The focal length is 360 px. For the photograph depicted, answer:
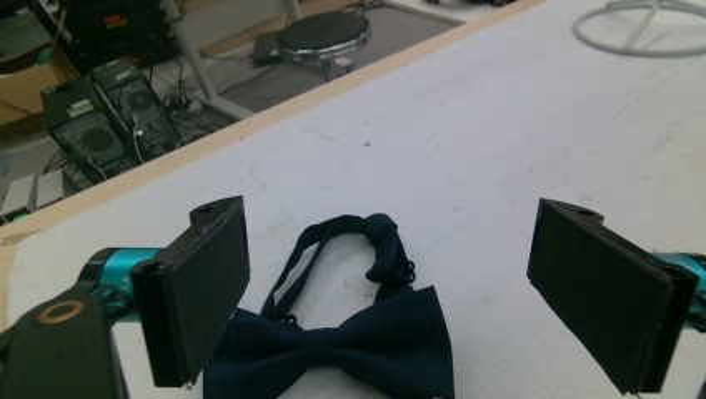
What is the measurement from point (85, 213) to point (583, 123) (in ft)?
1.32

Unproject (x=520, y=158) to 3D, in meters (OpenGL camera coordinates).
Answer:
(0.124, 0.029, -0.264)

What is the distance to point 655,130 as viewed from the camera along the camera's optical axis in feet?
0.87

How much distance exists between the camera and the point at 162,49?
2.18m

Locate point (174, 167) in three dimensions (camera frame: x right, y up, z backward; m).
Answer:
(-0.168, 0.029, -0.340)

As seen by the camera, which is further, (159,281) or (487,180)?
(487,180)

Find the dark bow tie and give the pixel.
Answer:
(342, 338)

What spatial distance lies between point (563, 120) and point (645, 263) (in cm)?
26.2

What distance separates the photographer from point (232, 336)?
0.582ft

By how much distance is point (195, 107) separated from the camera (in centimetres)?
176.2

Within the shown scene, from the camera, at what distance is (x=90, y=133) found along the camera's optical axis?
3.743 feet

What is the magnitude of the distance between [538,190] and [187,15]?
177.4 cm

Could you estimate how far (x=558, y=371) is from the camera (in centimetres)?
15.9

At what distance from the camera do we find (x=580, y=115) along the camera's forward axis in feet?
0.95

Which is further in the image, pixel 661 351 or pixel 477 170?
pixel 477 170

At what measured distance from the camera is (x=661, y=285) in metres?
0.06

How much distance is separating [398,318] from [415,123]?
0.20m

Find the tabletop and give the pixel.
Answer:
[515, 125]
